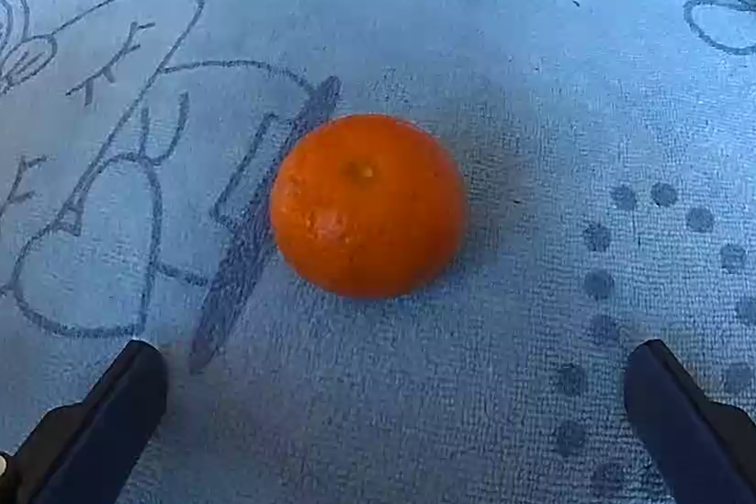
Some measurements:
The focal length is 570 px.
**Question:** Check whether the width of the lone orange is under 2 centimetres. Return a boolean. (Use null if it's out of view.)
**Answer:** False

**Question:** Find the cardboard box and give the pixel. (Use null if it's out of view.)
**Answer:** null

